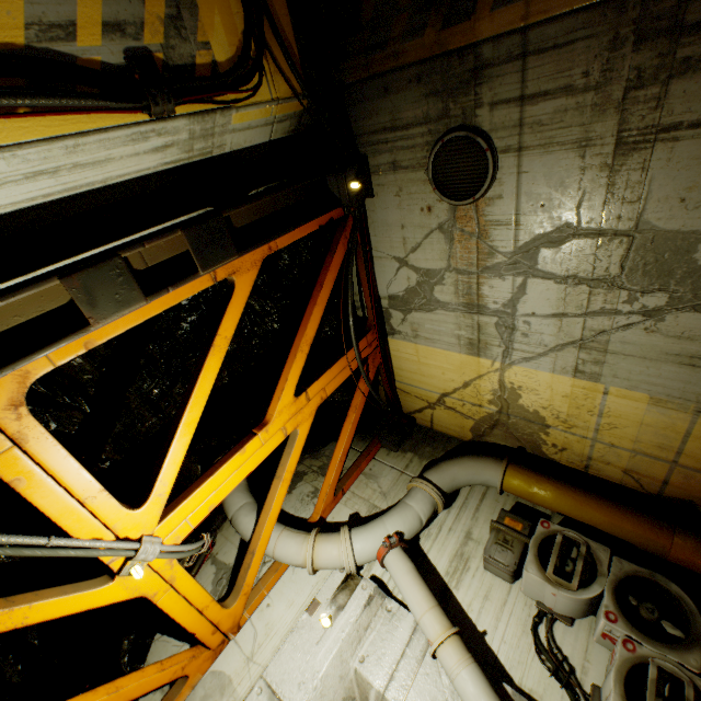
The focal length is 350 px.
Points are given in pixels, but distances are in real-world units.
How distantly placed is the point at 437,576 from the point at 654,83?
19.7 feet

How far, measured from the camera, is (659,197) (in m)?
3.23

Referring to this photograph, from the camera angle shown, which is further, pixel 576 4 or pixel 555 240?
pixel 555 240

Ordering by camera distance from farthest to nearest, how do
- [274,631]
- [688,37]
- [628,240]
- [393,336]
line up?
1. [393,336]
2. [274,631]
3. [628,240]
4. [688,37]

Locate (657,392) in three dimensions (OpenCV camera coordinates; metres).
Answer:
(3.67, 0.50, 4.18)

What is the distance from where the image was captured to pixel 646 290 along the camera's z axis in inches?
145

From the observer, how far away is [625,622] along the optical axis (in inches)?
148

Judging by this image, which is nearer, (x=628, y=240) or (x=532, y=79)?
(x=532, y=79)

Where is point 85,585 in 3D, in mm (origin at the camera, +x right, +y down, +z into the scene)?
(-2531, 2248, 3354)

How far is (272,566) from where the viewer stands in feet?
18.0

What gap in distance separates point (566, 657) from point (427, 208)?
5.70 m

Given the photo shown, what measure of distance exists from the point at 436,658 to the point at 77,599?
386cm

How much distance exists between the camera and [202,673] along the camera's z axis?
15.2 feet

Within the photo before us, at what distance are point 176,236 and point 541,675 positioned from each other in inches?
245

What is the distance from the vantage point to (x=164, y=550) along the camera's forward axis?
3732mm

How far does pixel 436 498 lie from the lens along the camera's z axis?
17.6 ft

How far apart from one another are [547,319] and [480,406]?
2108 mm

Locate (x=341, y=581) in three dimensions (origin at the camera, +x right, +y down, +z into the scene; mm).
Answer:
(-130, 3215, 4887)

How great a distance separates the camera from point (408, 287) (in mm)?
5582

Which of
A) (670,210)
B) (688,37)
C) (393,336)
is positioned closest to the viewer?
(688,37)

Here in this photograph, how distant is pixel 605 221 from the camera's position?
11.7 feet

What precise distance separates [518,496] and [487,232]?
13.0 ft
